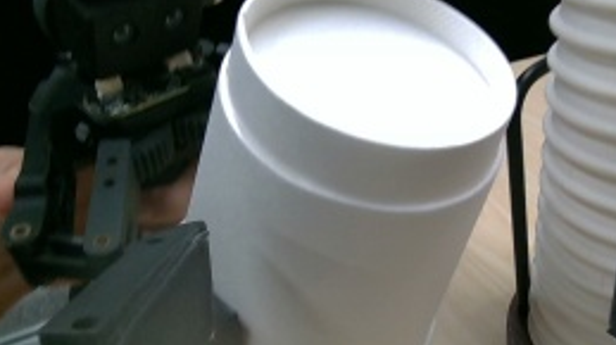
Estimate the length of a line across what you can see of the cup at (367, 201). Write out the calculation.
Physical size: about 6.2 cm
Edges: (202, 154), (470, 231)
Apparent size = sqrt((470 - 202)^2 + (231 - 154)^2) = 279 px
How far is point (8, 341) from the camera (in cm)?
112.5
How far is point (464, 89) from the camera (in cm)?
11.3
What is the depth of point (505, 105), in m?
0.11
